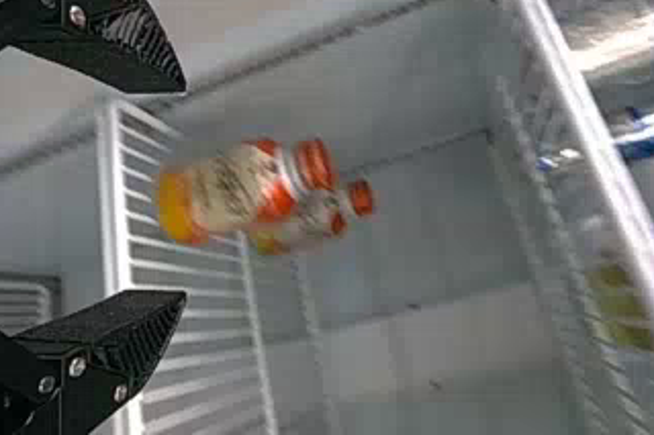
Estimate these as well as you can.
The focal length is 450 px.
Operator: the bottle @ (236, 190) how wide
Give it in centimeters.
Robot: around 5.5 cm
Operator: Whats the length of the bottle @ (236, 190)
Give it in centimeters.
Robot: around 12.7 cm
